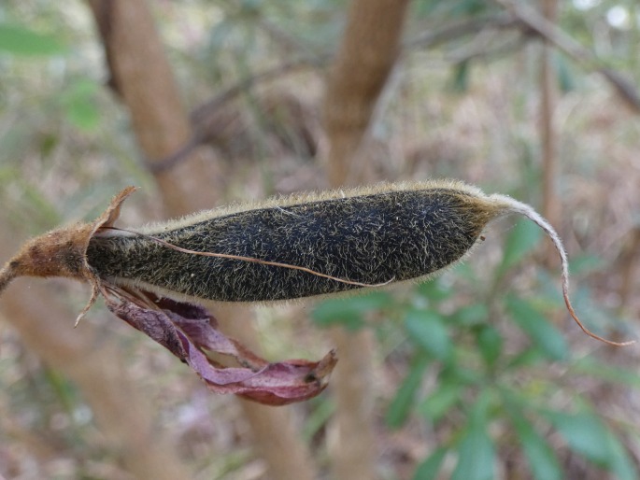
Relative to the camera, the dark green seed pod near 303,242 sits at a depth of 9.2 cm.
The dark green seed pod near 303,242 lies at a distance from the dried brown stem near 563,260 of about 2.7 cm.
From the viewpoint of this photo, the spot at pixel 120,307 is 8.9 cm away.
In camera coordinates, the dried brown stem near 563,260 has a depth of 9.0 cm.
Along the camera's viewing axis, the spot at pixel 335,286 is 9.2 cm out.
The straight-line distance between the spot at pixel 472,202 and the spot at pixel 276,247 is 2.2 cm.
